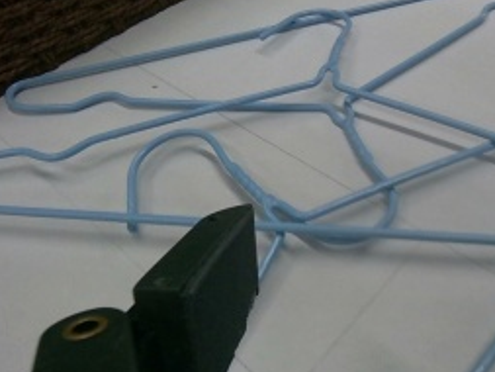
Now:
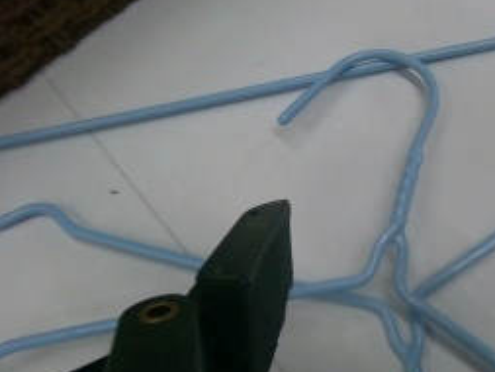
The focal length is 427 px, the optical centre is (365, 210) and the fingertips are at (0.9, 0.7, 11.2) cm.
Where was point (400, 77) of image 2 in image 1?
[329, 24]
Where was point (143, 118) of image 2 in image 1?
[172, 54]
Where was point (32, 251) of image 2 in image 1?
[99, 116]
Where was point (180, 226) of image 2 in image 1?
[198, 94]
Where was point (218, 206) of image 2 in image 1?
[221, 84]
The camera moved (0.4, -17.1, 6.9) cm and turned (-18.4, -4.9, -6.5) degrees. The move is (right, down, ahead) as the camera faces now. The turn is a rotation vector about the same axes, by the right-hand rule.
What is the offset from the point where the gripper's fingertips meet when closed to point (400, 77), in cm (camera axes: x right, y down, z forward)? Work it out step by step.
Match in image 1: (329, 24)
Lens distortion: small
Corrected for the turn = (329, 24) rotated by (18.4, 4.9, 6.5) degrees = (397, -174)
Disparity in y = -174 − 77 = -251 px
Pixels from centre = -174 − 210 = -384 px
Depth = (focal length × move down − pixels from centre × move ahead) ÷ disparity = (427 × (-17.1) − (-384) × 6.9) ÷ (-251) = (-7301.7 − (-2649.6)) ÷ (-251) = -4652.1 ÷ (-251) = 18.5 cm
Right of the camera = (x − centre x) × depth ÷ focal length = (400 − 365) × 18.5 ÷ 427 = 1.5 cm
Down from the camera = (y − centre y) × depth ÷ focal length = (77 − 210) × 18.5 ÷ 427 = -5.8 cm
From the fingertips = (right, down, depth) − fingertips = (1.5, -5.8, 18.5) − (0.9, 0.7, 11.2) = (0.6, -6.5, 7.3) cm
Would closing now pinch that exact spot? no
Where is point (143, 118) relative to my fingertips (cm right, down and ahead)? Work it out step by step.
Match in image 1: (172, 54)
Lens distortion: small
Corrected for the turn = (172, 54) rotated by (18.4, 4.9, 6.5) degrees = (211, -143)
Disparity in y = -143 − 118 = -261 px
Pixels from centre = -143 − 210 = -353 px
Depth = (focal length × move down − pixels from centre × move ahead) ÷ disparity = (427 × (-17.1) − (-353) × 6.9) ÷ (-261) = (-7301.7 − (-2435.7)) ÷ (-261) = -4866 ÷ (-261) = 18.6 cm
Right of the camera = (x − centre x) × depth ÷ focal length = (143 − 365) × 18.6 ÷ 427 = -9.7 cm
Down from the camera = (y − centre y) × depth ÷ focal length = (118 − 210) × 18.6 ÷ 427 = -4.0 cm
From the fingertips = (right, down, depth) − fingertips = (-9.7, -4.0, 18.6) − (0.9, 0.7, 11.2) = (-10.6, -4.7, 7.4) cm
Would closing now pinch that exact spot? no
